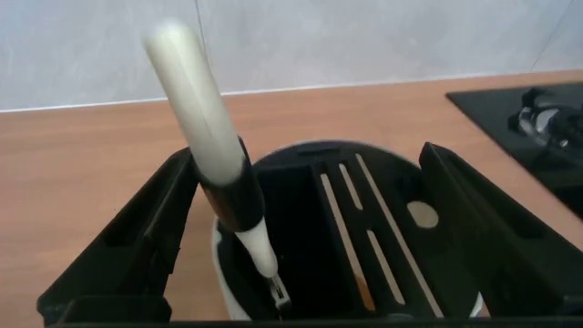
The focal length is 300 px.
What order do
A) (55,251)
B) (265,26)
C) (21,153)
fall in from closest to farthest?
1. (55,251)
2. (21,153)
3. (265,26)

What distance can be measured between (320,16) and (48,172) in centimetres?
59.1

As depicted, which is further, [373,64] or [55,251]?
[373,64]

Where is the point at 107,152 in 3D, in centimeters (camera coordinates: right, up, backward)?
(-32.4, 3.0, -52.1)

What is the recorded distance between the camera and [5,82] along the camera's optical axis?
1.971 feet

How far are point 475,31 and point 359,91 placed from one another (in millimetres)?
331

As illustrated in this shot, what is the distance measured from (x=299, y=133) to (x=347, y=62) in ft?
0.902

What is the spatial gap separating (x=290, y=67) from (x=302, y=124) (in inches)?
7.30

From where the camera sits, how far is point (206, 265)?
0.353 metres

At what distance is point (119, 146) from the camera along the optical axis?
1.758 ft

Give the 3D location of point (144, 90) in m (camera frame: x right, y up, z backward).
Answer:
(-0.330, 0.177, -0.665)

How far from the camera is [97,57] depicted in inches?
23.87

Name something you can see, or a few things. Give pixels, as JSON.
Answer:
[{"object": "cream handle", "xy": [196, 100]}]

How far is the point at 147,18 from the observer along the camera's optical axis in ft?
1.889

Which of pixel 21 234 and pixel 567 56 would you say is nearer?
pixel 21 234

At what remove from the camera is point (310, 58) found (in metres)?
0.707

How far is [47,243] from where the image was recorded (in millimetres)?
385

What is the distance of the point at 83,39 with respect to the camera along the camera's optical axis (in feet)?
1.898
